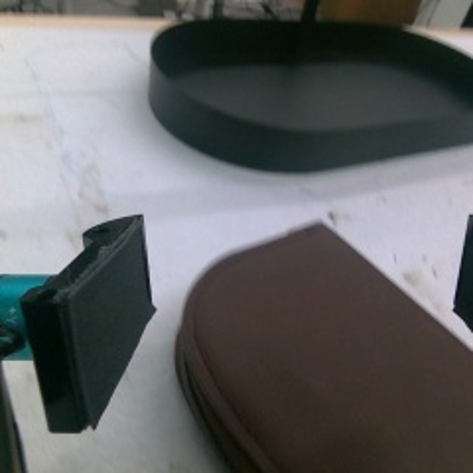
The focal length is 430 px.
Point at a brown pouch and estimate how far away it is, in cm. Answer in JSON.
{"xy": [334, 385], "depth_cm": 12.5}
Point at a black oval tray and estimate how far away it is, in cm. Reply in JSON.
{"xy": [292, 97], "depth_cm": 31.7}
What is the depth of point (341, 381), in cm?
12.7
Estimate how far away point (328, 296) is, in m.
0.15
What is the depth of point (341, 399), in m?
0.12
